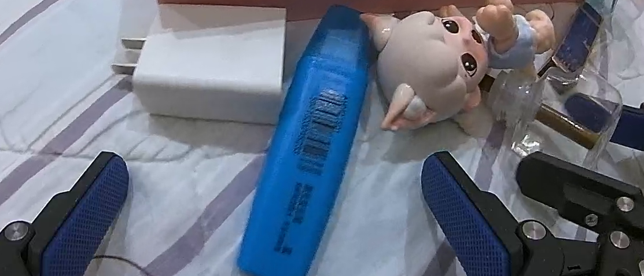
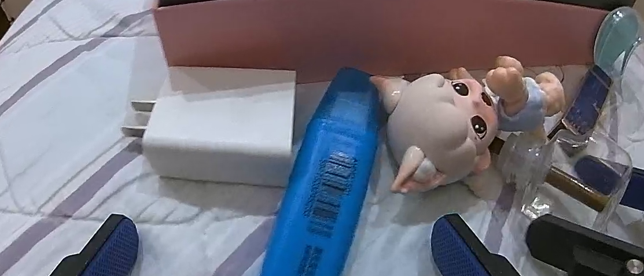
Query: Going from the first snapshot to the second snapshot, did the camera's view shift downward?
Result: No
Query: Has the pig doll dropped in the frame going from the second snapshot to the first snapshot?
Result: No
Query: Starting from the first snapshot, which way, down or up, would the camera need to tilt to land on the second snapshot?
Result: Up
